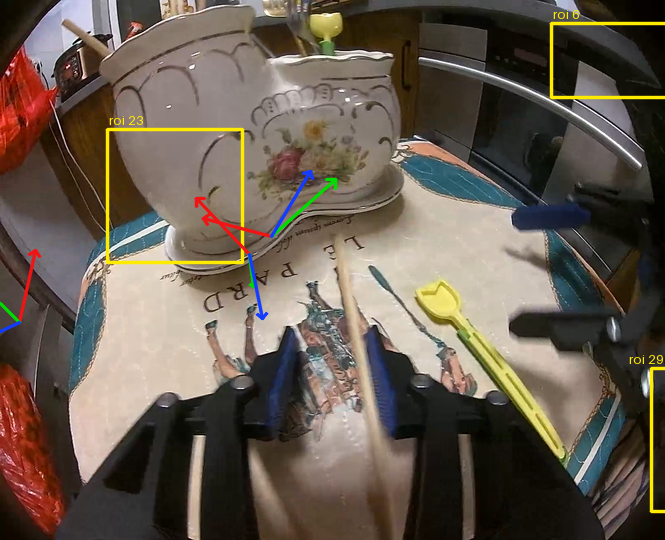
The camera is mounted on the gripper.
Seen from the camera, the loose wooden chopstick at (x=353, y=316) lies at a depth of 5.4 inches.
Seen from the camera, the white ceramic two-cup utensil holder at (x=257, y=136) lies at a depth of 4.0 inches.
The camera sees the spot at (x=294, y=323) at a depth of 5.3 inches.
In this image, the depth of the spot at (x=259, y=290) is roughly 5.9 inches.
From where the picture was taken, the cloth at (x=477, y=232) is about 6.8 inches away.
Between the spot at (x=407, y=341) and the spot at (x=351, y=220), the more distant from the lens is the spot at (x=351, y=220).
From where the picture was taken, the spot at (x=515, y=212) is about 5.3 inches away.
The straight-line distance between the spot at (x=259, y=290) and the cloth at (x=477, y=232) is 6.4 inches.
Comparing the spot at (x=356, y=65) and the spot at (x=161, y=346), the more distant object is the spot at (x=161, y=346).
